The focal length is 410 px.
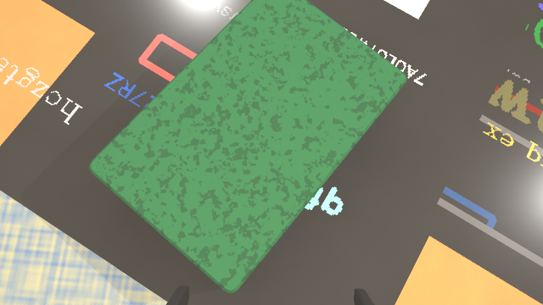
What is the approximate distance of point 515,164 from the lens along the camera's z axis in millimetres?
202

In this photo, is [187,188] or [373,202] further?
[373,202]

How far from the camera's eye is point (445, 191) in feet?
0.647

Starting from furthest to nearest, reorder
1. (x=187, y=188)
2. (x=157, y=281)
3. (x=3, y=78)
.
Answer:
(x=3, y=78) → (x=157, y=281) → (x=187, y=188)

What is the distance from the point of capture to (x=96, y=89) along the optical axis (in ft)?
0.661

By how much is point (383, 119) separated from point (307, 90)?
0.057 meters

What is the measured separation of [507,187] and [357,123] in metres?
0.092

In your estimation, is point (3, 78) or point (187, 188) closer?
point (187, 188)

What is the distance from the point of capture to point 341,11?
0.219 metres

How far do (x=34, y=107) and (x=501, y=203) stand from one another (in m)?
0.228

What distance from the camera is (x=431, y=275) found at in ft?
0.613

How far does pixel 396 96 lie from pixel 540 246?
0.097 metres

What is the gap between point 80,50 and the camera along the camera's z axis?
0.677ft

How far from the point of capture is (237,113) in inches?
6.38

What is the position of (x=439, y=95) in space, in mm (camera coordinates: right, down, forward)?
(85, -29, 210)

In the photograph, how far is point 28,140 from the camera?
0.635 ft

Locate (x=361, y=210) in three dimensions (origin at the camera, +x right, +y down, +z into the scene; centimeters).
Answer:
(4.2, 2.7, 19.3)
